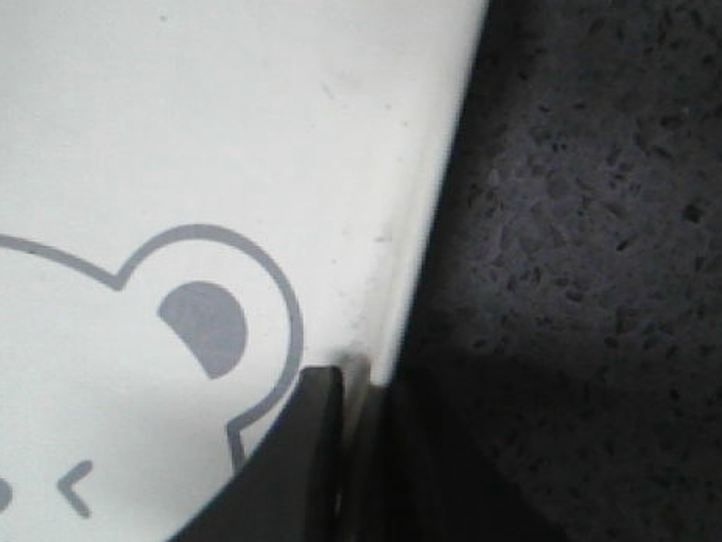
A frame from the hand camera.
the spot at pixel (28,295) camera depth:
14.0 cm
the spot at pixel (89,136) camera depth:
13.5 cm
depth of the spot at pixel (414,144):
12.5 cm
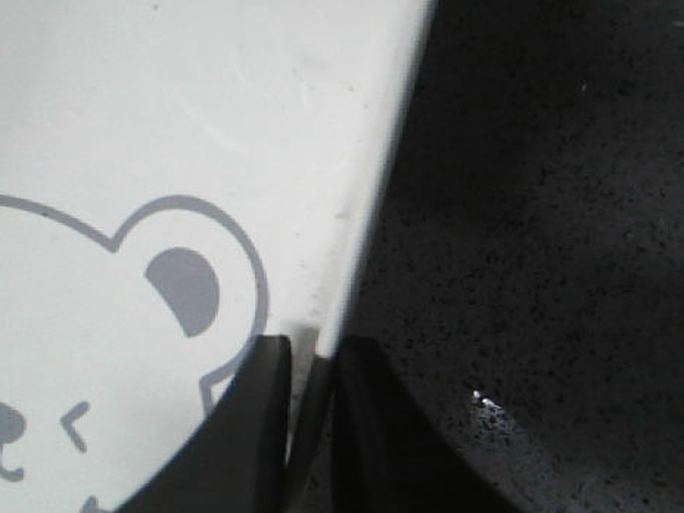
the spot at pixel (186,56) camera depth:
12.7 cm
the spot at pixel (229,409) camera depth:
9.2 cm
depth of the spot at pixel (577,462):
20.8 cm
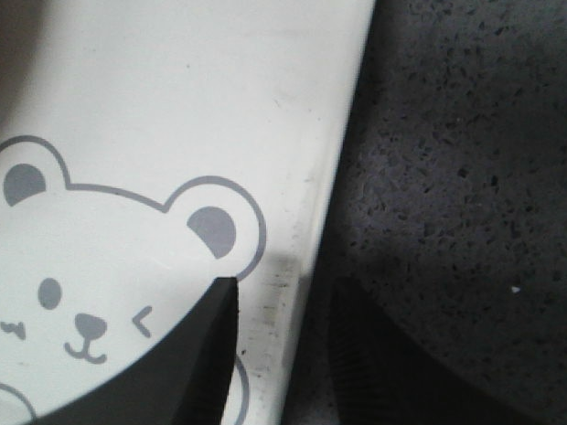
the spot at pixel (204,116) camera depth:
14.6 cm
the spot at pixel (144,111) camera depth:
15.0 cm
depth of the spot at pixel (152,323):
15.2 cm
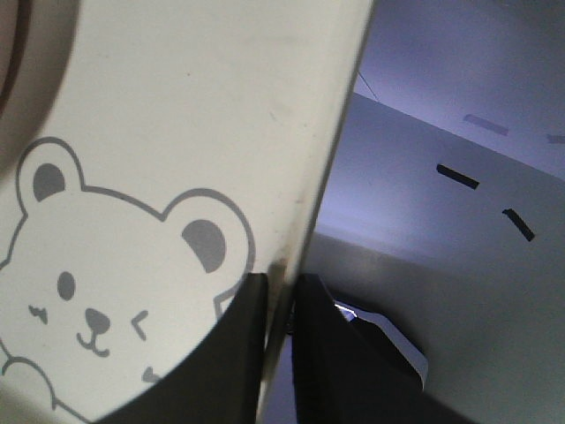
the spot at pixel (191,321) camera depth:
15.2 cm
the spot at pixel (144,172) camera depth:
16.7 cm
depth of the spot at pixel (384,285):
104.1 cm
